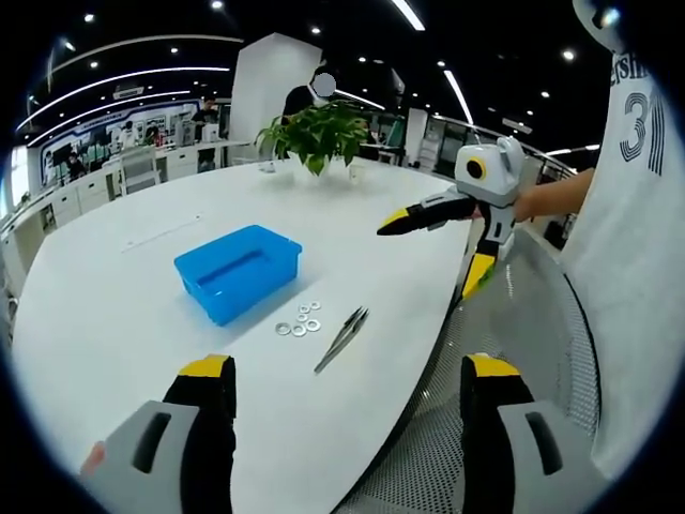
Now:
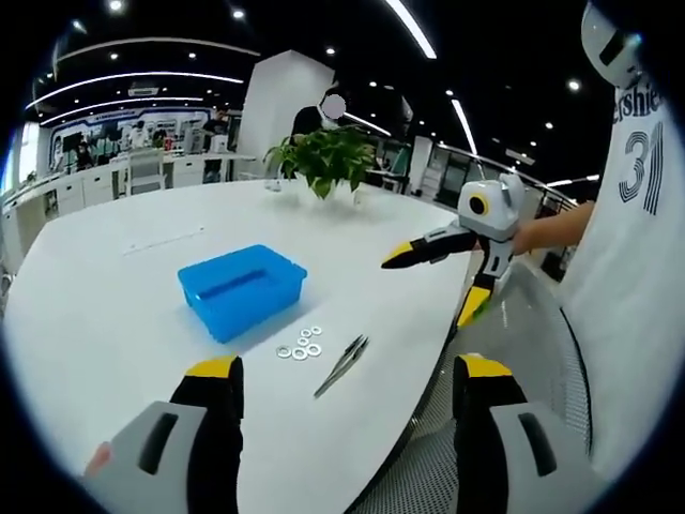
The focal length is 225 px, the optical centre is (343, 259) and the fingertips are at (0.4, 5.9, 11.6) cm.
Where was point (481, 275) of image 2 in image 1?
[483, 242]
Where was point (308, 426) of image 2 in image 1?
[309, 404]
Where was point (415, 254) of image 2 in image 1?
[412, 220]
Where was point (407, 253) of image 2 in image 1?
[403, 219]
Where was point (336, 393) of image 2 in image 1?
[336, 368]
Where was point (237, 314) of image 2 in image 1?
[235, 296]
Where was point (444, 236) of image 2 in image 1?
[442, 201]
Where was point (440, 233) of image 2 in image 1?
[437, 199]
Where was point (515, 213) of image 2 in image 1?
[515, 178]
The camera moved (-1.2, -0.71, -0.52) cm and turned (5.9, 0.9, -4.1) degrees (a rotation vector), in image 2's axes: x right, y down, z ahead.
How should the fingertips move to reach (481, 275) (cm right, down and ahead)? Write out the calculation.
Match in image 1: (483, 242)
Lens distortion: too large to triangulate
Depth ≈ 22.2 cm
Right of the camera ≈ 15.7 cm
Down from the camera ≈ 1.9 cm
Offset = (right, down, depth) − fingertips = (15.7, 1.9, 22.2) − (0.4, 5.9, 11.6) = (15.3, -4.0, 10.6) cm
Between the fingers? no
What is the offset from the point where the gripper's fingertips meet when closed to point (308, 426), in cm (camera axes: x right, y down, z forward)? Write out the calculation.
Match in image 1: (309, 404)
Lens distortion: noticeable, but triangulation still works here
Corrected for the turn = (309, 404) rotated by (-5.9, -0.9, 4.1) degrees = (291, 436)
Disparity in x = 291 − 308 = -17 px
Pixels from centre = 291 − 343 = -52 px
Depth = (focal length × move right − pixels from centre × move ahead) ÷ disparity = (225 × (-1.2) − (-52) × (-0.52)) ÷ (-17) = (-270 − 27.04) ÷ (-17) = -297.04 ÷ (-17) = 17.5 cm
Right of the camera ≈ -3.4 cm
Down from the camera ≈ 16.5 cm
Offset = (right, down, depth) − fingertips = (-3.4, 16.5, 17.5) − (0.4, 5.9, 11.6) = (-3.8, 10.6, 5.9) cm
Between the fingers? no
